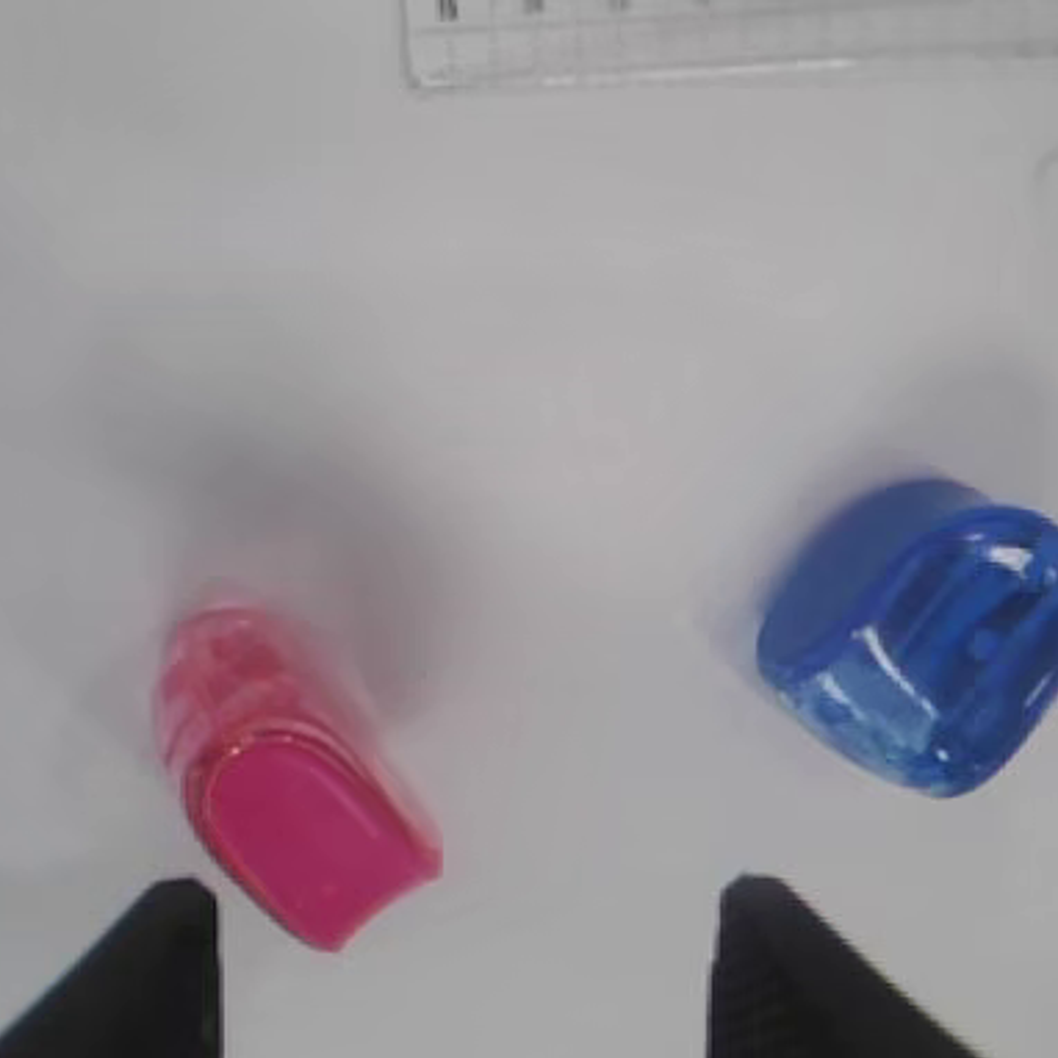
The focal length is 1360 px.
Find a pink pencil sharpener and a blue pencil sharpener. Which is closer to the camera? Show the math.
Pink pencil sharpener: at (297, 804), depth: about 14.3 cm
Blue pencil sharpener: at (920, 638), depth: about 17.8 cm
Compare the depths: 14.3 < 17.8
Answer: pink pencil sharpener
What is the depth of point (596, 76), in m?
0.161
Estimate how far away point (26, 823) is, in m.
0.174
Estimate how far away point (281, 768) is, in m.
0.141
